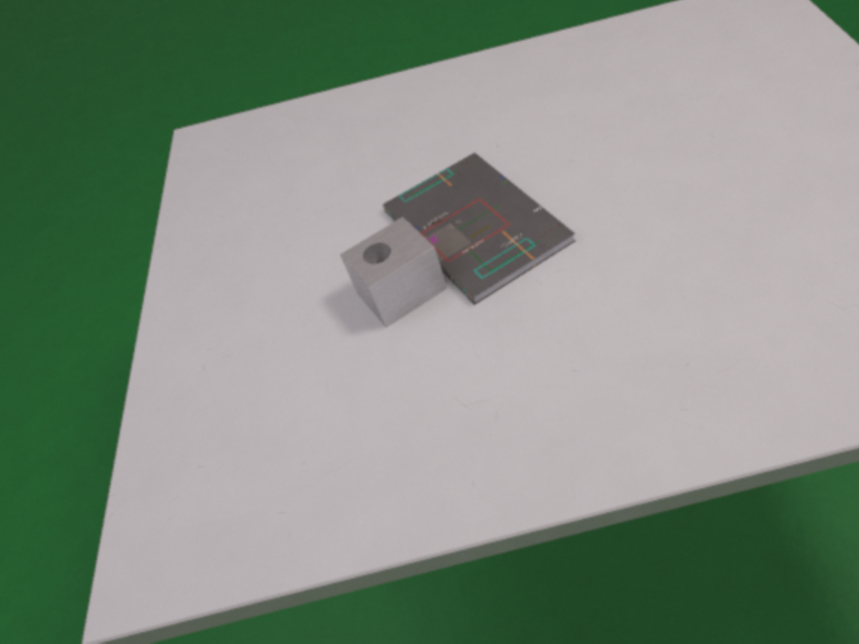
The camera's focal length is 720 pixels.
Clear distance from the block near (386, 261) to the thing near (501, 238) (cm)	0.9
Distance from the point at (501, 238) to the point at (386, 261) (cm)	14.0
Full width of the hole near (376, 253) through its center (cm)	3.0
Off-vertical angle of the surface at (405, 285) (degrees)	0
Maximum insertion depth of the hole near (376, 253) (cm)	2.6
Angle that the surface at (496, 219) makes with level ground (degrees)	0
